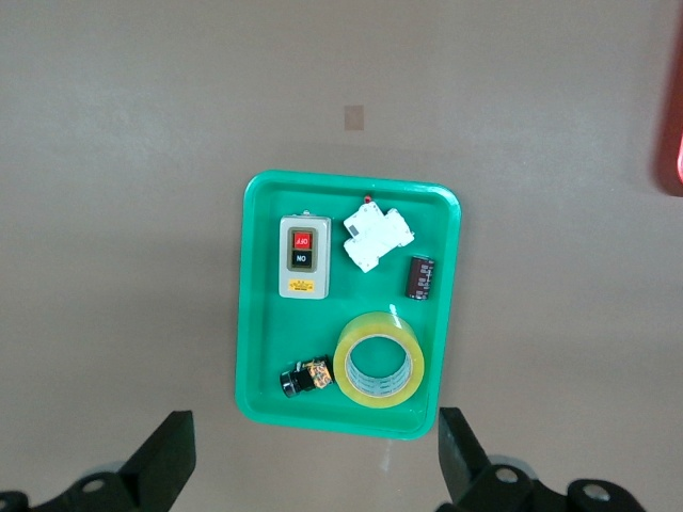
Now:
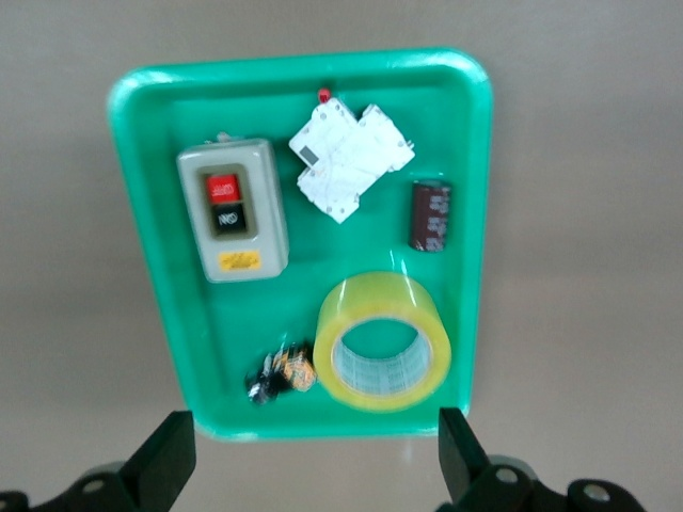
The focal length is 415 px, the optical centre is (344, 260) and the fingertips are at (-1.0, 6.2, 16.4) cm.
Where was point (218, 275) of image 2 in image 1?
[286, 293]
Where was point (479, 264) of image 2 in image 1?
[448, 311]
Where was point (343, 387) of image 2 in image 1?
[349, 383]
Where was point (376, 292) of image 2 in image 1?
[380, 319]
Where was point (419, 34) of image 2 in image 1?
[424, 175]
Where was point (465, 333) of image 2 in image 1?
[435, 360]
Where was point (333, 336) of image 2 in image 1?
[349, 345]
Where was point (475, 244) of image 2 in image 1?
[446, 298]
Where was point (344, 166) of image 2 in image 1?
[372, 239]
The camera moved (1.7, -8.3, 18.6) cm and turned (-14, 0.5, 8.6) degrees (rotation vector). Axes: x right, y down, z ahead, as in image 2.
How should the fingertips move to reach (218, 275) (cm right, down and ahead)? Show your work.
Same point in image 1: (286, 293)
Lens distortion: small
Without the rotation = (286, 293) rotated by (14, -0.5, -8.6) degrees = (280, 200)
Parallax in y = 200 - 275 = -75 px
Pixels from centre = 200 - 260 = -60 px
Depth = (focal length * move down - pixels from centre * move ahead) / parallax = (415 * (-8.3) - (-60) * 18.6) / (-75) = (-3444.5 - (-1116)) / (-75) = -2328.5 / (-75) = 31.0 cm
Right of the camera = (x - centre x) * depth / focal length = (218 - 344) * 31.0 / 415 = -9.4 cm
Down from the camera = (y - centre y) * depth / focal length = (275 - 260) * 31.0 / 415 = 1.1 cm
Offset = (right, down, depth) - fingertips = (-9.4, 1.1, 31.0) - (-1.0, 6.2, 16.4) = (-8.4, -5.1, 14.6) cm
Between the fingers? no
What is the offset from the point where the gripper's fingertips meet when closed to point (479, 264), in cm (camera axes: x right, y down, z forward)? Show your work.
Same point in image 1: (448, 311)
Lens distortion: small
Without the rotation = (448, 311) rotated by (14, -0.5, -8.6) degrees = (443, 194)
Parallax in y = 194 - 264 = -70 px
Pixels from centre = 194 - 260 = -66 px
Depth = (focal length * move down - pixels from centre * move ahead) / parallax = (415 * (-8.3) - (-66) * 18.6) / (-70) = (-3444.5 - (-1227.6)) / (-70) = -2216.9 / (-70) = 31.7 cm
Right of the camera = (x - centre x) * depth / focal length = (479 - 344) * 31.7 / 415 = 10.3 cm
Down from the camera = (y - centre y) * depth / focal length = (264 - 260) * 31.7 / 415 = 0.3 cm
Offset = (right, down, depth) - fingertips = (10.3, 0.3, 31.7) - (-1.0, 6.2, 16.4) = (11.3, -5.9, 15.3) cm
Between the fingers? no
